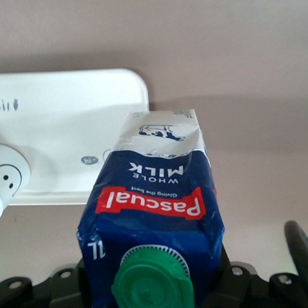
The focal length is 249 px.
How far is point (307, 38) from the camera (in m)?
0.312
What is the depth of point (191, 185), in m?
0.145
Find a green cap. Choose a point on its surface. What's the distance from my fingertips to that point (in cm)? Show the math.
Where the fingertips would meet: at (157, 245), depth: about 16.4 cm
Green cap: at (154, 282), depth: about 10.9 cm
Forward = object depth - fingertip depth = 10.9 - 16.4 = -5.5 cm
Right of the fingertips: about 0.2 cm
Down from the fingertips: about -0.4 cm
Distance = sqrt(forward^2 + right^2 + down^2) = sqrt((-5.5)^2 + 0.2^2 + (-0.4)^2) = 5.5 cm
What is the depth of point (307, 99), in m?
0.350
